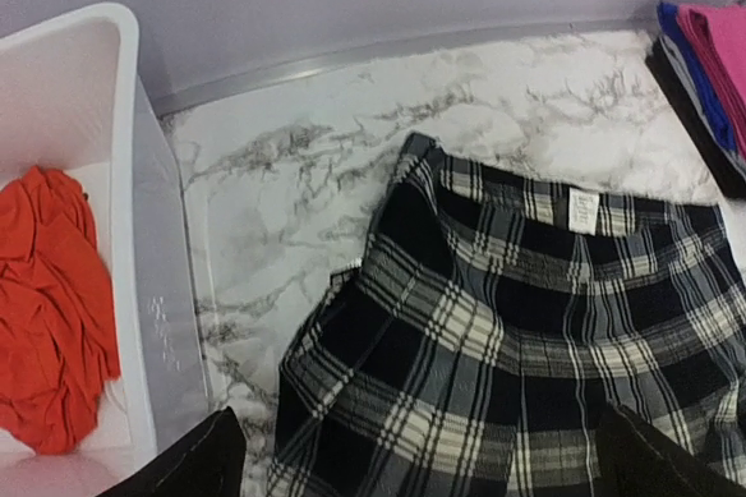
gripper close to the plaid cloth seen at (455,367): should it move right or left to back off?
left
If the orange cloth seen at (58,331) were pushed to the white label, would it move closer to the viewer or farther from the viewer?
farther
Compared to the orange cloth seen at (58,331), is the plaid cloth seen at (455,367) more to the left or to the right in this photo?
right
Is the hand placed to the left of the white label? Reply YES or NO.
YES
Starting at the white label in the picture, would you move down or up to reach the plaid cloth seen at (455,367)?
down
